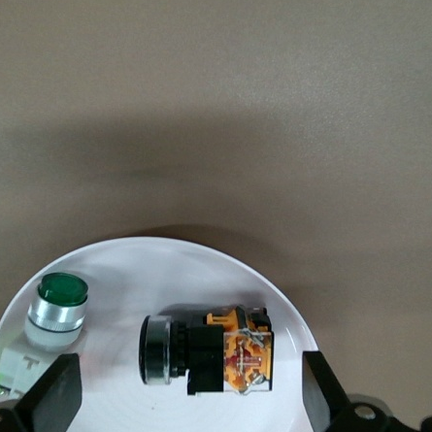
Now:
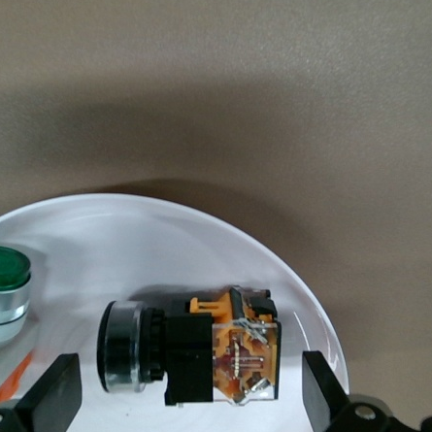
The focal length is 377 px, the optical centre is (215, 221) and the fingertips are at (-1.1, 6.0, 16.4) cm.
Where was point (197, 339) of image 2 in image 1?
[212, 344]
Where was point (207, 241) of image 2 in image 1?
[218, 271]
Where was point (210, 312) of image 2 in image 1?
[221, 324]
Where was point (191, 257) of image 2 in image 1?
[207, 283]
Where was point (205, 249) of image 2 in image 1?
[217, 277]
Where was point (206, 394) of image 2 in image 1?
[218, 385]
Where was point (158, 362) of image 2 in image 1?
[183, 361]
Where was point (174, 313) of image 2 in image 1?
[194, 324]
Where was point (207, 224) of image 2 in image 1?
[218, 259]
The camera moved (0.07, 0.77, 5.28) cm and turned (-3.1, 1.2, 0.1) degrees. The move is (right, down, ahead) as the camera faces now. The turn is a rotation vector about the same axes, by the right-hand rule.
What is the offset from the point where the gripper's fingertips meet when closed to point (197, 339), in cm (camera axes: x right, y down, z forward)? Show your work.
Same point in image 1: (212, 344)
Lens distortion: small
Without the rotation = (212, 344) rotated by (3.1, -1.2, -0.1) degrees = (204, 322)
Disparity in y = 322 - 339 = -17 px
Pixels from centre = 322 - 221 = 101 px
Depth = (focal length * move down - pixels from centre * move ahead) / disparity = (377 * 0.77 - 101 * 5.28) / (-17) = (290.29 - 533.28) / (-17) = -242.99 / (-17) = 14.3 cm
Right of the camera = (x - centre x) * depth / focal length = (197 - 215) * 14.3 / 377 = -0.7 cm
Down from the camera = (y - centre y) * depth / focal length = (339 - 221) * 14.3 / 377 = 4.5 cm
Offset = (right, down, depth) - fingertips = (-0.7, 4.5, 14.3) - (-1.1, 6.0, 16.4) = (0.4, -1.5, -2.1) cm
Between the fingers? maybe
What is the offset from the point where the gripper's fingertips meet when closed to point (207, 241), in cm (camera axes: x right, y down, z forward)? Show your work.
Same point in image 1: (218, 271)
Lens distortion: small
Without the rotation = (218, 271) rotated by (3.1, -1.2, -0.1) degrees = (210, 250)
Disparity in y = 250 - 241 = 9 px, too small to triangulate
Depth by eye ≈ 15.0 cm
Right of the camera = (x - centre x) * depth / focal length = (207 - 215) * 15.0 / 377 = -0.3 cm
Down from the camera = (y - centre y) * depth / focal length = (241 - 221) * 15.0 / 377 = 0.8 cm
Offset = (right, down, depth) - fingertips = (-0.3, 0.8, 15.0) - (-1.1, 6.0, 16.4) = (0.8, -5.2, -1.4) cm
Between the fingers? no
